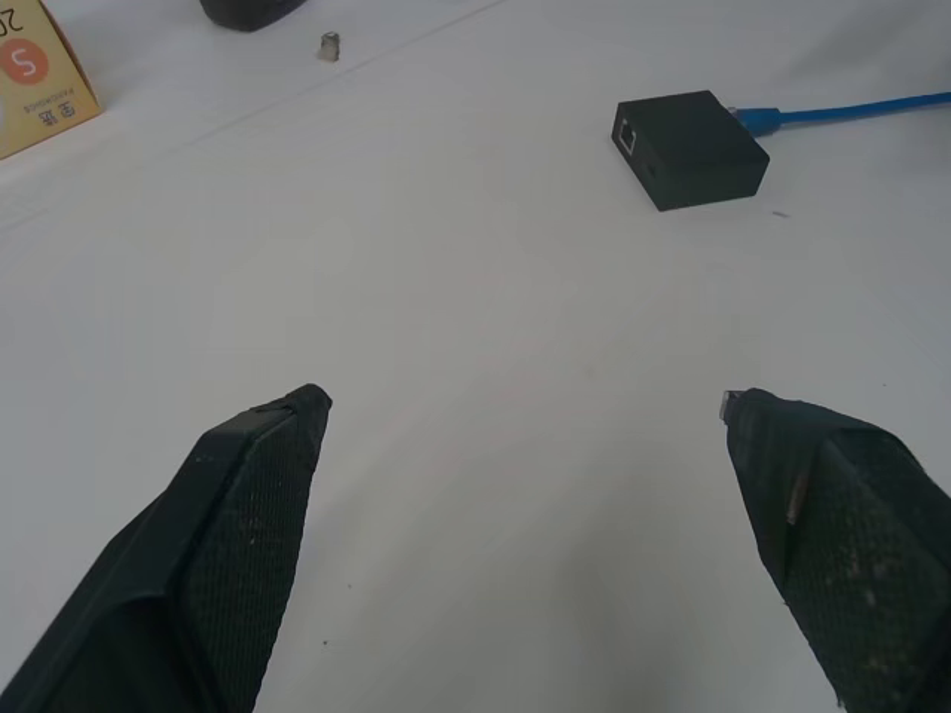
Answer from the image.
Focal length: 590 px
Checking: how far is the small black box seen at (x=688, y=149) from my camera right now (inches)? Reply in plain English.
From where the picture was taken, the small black box seen at (x=688, y=149) is about 9.3 inches away.

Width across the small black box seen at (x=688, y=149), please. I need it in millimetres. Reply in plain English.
Width-wise, the small black box seen at (x=688, y=149) comes in at 51 millimetres.

